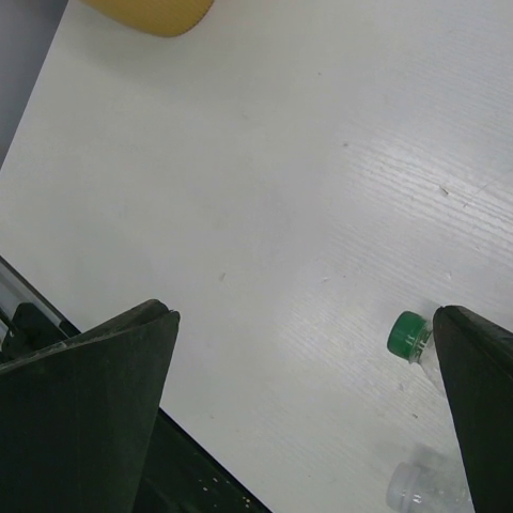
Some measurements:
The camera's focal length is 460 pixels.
the yellow bottle side relative to gripper (left/right): Left.
the yellow bottle ahead of fingertips along the gripper's axis: 376 millimeters.
